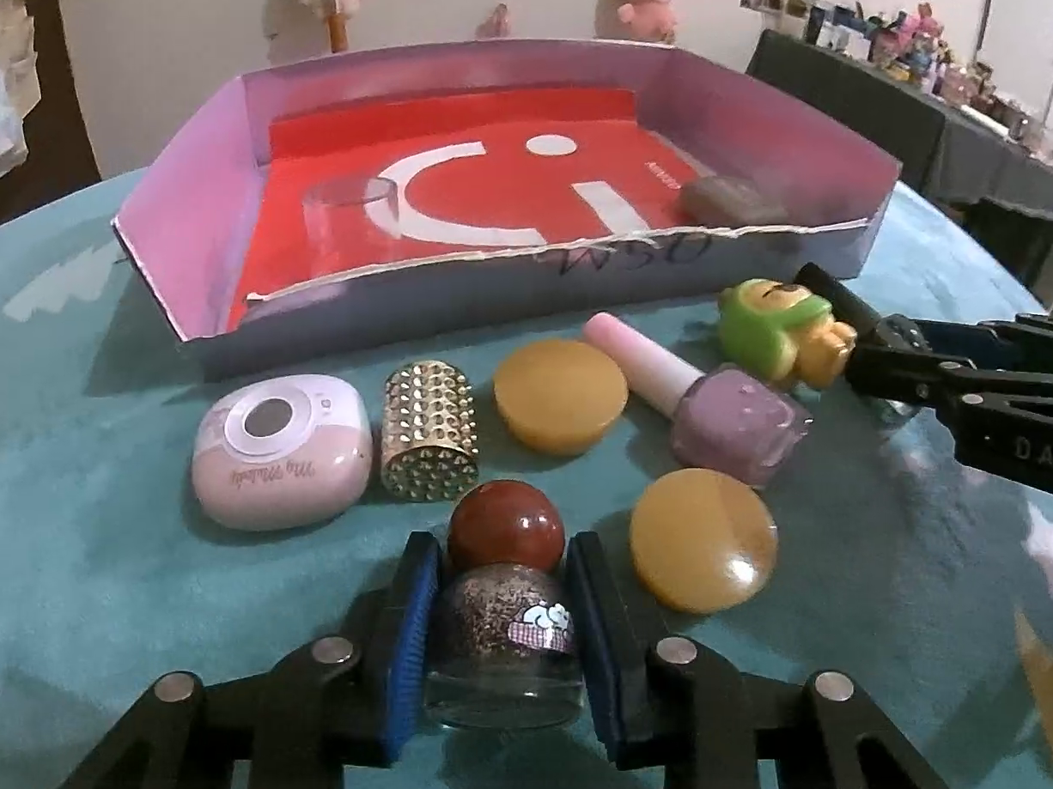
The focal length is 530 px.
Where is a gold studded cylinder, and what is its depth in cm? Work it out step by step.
Position in the image: (430, 414)
Opposite edges: (429, 361), (429, 500)
Size in the image = 500 - 361 = 139 px
Actual size ≈ 3.8 cm
Depth = focal length · actual size / size in the image = 530 · 3.8 / 139 = 14.5 cm
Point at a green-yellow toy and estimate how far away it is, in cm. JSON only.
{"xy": [779, 332], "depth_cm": 15.0}
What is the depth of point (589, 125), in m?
0.327
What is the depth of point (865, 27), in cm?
97.5
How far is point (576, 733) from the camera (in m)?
0.101
